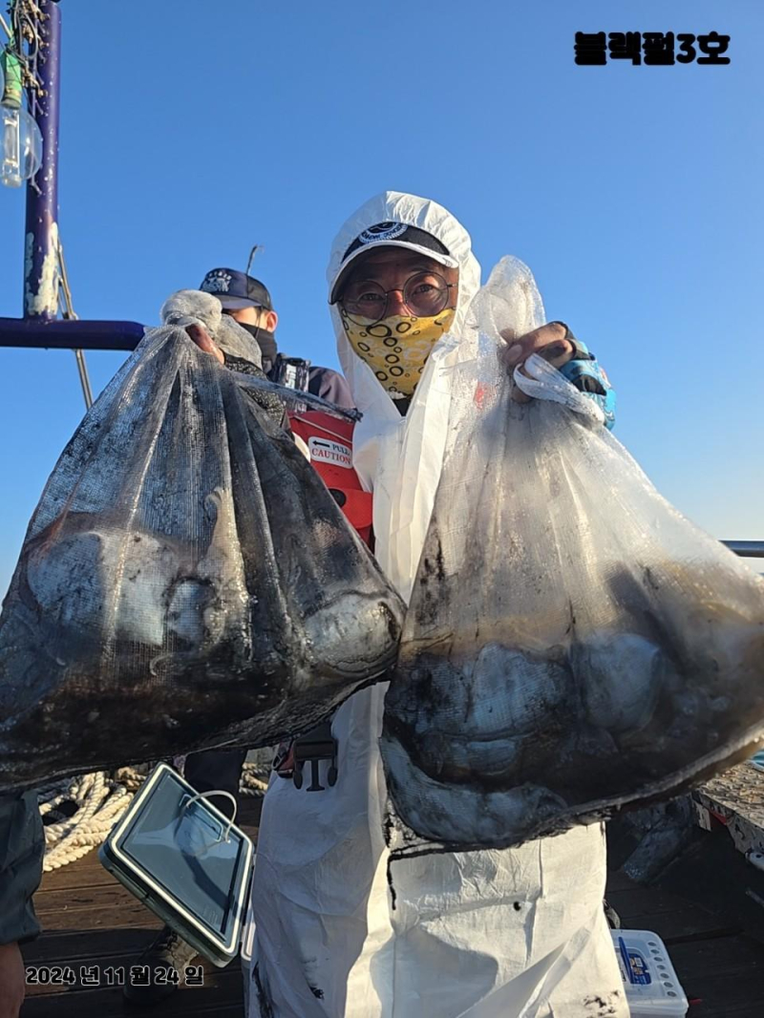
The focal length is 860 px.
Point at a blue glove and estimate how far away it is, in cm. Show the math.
Location: (590, 379)
Edges: (561, 323), (614, 422)
Size in the image = sqrt((614 - 561)^2 + (422 - 323)^2) = 112 px
Real size: about 12.3 cm
Distance = focal length * real size / size in the image = 860 * 12.3 / 112 = 94.4 cm
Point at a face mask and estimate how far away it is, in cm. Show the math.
Location: (397, 346)
Edges: (357, 354), (447, 330)
Size in the image = sqrt((447 - 357)^2 + (354 - 330)^2) = 93 px
Real size: about 13.1 cm
Distance = focal length * real size / size in the image = 860 * 13.1 / 93 = 121.1 cm
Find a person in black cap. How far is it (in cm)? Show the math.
Location: (231, 761)
Edges: (165, 996), (262, 283)
Size in the image = sqrt((262 - 165)^2 + (996 - 283)^2) = 720 px
Real size: about 156.0 cm
Distance = focal length * real size / size in the image = 860 * 156.0 / 720 = 186.3 cm
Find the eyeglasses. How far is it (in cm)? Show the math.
Location: (413, 294)
Edges: (341, 305), (456, 284)
Size in the image = sqrt((456 - 341)^2 + (305 - 284)^2) = 117 px
Real size: about 16.3 cm
Distance = focal length * real size / size in the image = 860 * 16.3 / 117 = 119.8 cm
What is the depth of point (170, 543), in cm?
83.3
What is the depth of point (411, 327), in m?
1.20
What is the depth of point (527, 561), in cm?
88.7
